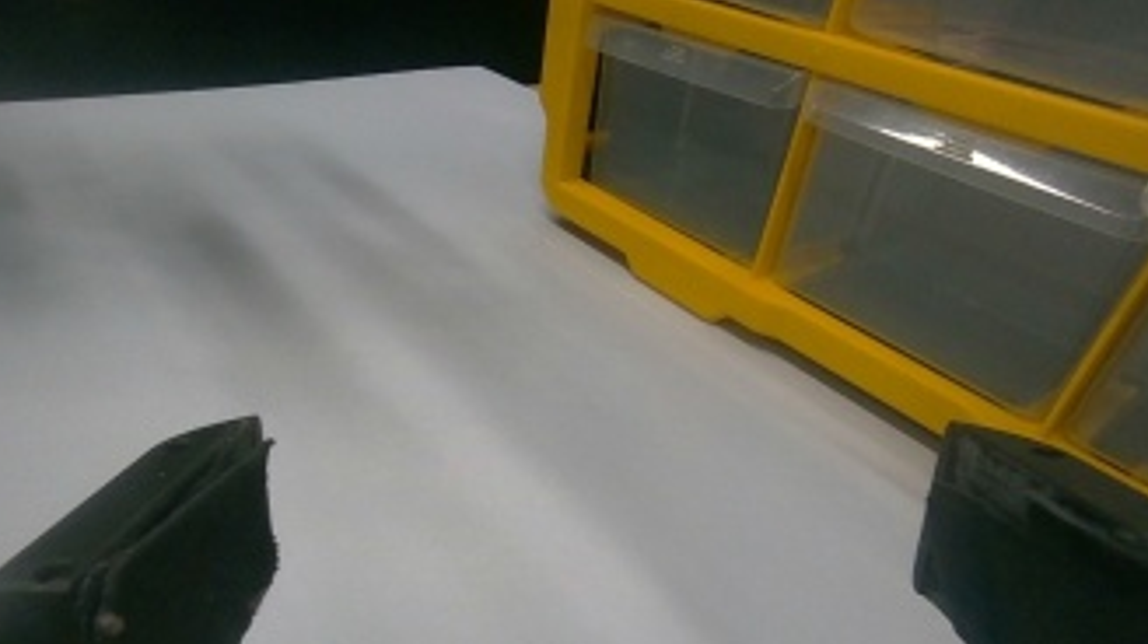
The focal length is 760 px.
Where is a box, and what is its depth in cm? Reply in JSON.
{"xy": [694, 110], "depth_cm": 32.1}
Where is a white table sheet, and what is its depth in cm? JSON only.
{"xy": [596, 635], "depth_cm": 20.0}
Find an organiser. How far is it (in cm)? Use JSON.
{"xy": [1128, 50], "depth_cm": 20.3}
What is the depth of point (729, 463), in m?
0.26
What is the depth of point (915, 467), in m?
0.27
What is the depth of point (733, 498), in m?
0.25
